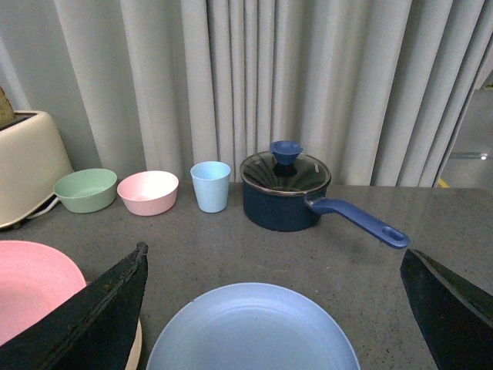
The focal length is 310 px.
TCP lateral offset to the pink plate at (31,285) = 0.284 m left.
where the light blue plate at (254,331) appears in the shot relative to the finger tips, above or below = Below.
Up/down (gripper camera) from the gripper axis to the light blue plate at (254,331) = Down.
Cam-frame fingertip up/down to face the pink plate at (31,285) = Down.
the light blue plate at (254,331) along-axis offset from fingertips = 0.164 m.
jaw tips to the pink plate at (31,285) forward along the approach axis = 0.197 m.
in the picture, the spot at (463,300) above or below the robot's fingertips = Below.
